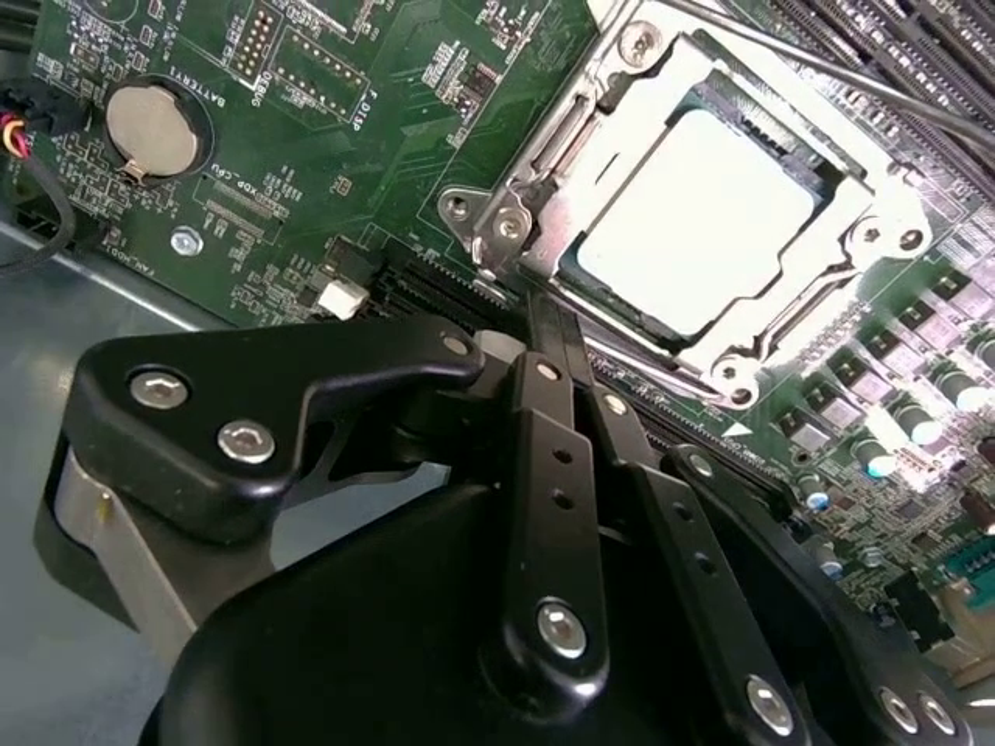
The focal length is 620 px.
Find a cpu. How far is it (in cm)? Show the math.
Position in the image: (701, 218)
Edge pixels: (638, 308), (762, 153)
Size in pixels = sqrt((762 - 638)^2 + (308 - 153)^2) = 198 px
True size: about 4.3 cm
Distance = focal length * true size / size in pixels = 620 * 4.3 / 198 = 13.5 cm
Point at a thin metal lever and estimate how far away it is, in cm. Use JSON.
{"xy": [809, 62], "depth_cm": 12.7}
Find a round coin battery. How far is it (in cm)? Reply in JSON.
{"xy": [150, 125], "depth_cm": 13.5}
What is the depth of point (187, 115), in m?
0.14
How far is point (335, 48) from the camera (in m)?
0.13
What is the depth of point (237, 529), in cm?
7.0
